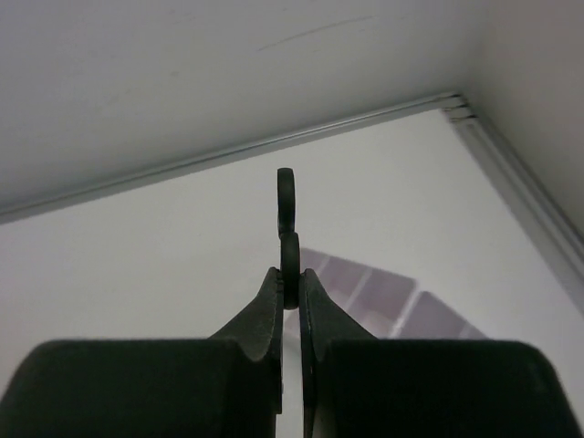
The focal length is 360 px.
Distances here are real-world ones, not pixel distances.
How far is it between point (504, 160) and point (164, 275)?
0.54 metres

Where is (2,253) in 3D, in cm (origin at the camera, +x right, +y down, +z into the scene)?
(-47.3, 5.1, 57.0)

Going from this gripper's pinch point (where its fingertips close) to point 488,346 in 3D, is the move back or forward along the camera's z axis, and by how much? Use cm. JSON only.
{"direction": "back", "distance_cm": 11.5}

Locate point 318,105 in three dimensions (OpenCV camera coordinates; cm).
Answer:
(4.0, -20.6, 63.5)

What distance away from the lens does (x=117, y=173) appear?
2.155ft

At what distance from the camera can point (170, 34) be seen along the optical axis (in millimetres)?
495

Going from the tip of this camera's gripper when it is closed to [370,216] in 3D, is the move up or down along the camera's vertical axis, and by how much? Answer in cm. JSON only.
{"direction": "up", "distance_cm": 3.0}

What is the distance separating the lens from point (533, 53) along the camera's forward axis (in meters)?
0.49

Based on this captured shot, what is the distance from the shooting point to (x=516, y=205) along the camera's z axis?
499 mm

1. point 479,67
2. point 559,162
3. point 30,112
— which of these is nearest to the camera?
point 559,162

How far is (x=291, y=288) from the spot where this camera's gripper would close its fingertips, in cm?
2.0

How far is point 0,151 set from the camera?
585 millimetres

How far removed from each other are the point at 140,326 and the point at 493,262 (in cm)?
46.1

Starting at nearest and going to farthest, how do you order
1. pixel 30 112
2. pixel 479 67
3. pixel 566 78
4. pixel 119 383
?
pixel 119 383
pixel 566 78
pixel 30 112
pixel 479 67

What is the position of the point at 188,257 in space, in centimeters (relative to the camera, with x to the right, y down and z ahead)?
(-15.5, 5.2, 51.6)

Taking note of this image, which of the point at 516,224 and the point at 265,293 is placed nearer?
the point at 265,293

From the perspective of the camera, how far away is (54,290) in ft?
1.70

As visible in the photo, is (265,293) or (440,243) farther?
(440,243)

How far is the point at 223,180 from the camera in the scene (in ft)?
1.93

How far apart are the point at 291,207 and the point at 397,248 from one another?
37.3cm

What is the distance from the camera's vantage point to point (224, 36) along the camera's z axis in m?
0.51

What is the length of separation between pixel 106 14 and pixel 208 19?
129 millimetres

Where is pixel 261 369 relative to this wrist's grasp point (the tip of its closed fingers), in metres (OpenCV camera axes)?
(-0.002, -0.005, -0.104)

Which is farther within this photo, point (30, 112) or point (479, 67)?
point (479, 67)

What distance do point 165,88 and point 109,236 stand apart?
0.814 ft

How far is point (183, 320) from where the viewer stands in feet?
1.52

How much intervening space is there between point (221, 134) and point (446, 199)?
393 millimetres
